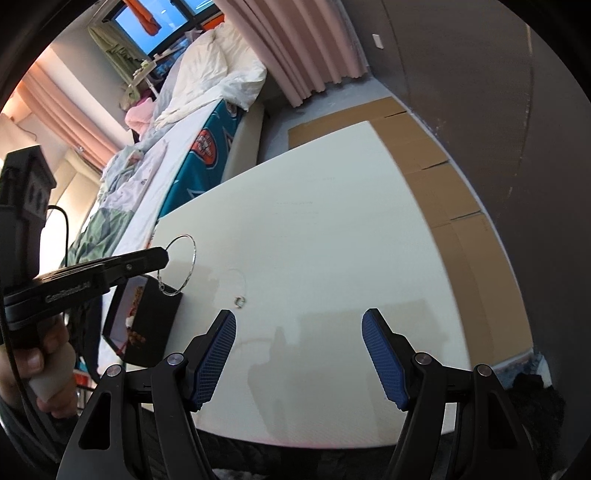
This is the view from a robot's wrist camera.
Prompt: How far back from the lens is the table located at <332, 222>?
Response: 22.7 cm

